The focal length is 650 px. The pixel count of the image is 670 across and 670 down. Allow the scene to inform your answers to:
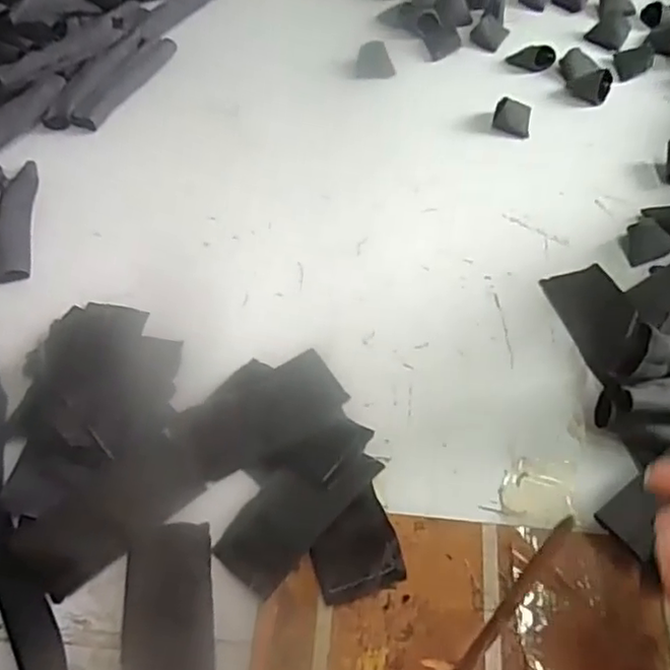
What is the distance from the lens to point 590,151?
0.649 metres

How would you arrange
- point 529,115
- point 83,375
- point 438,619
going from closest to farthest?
point 438,619, point 83,375, point 529,115

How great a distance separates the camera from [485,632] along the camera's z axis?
1.258 feet

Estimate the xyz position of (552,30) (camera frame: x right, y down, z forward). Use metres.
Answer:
(0.254, -0.354, 0.760)

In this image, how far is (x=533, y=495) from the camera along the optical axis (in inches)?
17.59

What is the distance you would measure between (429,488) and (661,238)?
0.303 m

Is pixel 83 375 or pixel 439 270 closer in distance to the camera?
pixel 83 375

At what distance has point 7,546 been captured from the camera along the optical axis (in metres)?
0.413

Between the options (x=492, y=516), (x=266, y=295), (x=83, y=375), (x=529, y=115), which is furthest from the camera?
(x=529, y=115)

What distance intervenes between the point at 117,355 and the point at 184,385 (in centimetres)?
6.0

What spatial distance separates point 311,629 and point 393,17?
2.186ft

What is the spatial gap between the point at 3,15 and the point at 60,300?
341mm

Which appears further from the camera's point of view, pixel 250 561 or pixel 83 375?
pixel 83 375

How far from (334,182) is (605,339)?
28.2 centimetres

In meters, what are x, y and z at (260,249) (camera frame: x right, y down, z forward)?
(-0.066, -0.076, 0.575)

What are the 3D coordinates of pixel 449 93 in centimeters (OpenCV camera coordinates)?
(12.1, -25.6, 69.3)

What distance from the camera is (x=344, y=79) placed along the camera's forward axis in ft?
2.290

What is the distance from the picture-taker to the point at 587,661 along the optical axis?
376 mm

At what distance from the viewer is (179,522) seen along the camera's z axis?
1.414 feet

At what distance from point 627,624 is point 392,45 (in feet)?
2.022

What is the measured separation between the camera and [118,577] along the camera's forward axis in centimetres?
41.3

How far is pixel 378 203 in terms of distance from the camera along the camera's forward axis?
0.605 m

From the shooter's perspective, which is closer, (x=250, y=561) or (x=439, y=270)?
(x=250, y=561)
